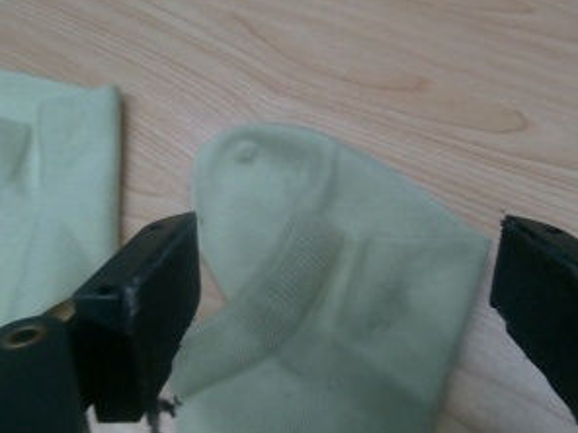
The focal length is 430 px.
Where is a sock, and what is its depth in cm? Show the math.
Pixel: (342, 258)
Endpoints: (222, 289), (465, 314)
Span in pixels = √((465 - 222)² + (314 - 289)²) = 244 px
True span ≈ 7.8 cm
Distance from the camera = focal length · true span / span in pixels = 430 · 7.8 / 244 = 13.7 cm
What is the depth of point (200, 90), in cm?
18.2
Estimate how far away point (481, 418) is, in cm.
12.0
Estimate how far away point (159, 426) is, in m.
0.125
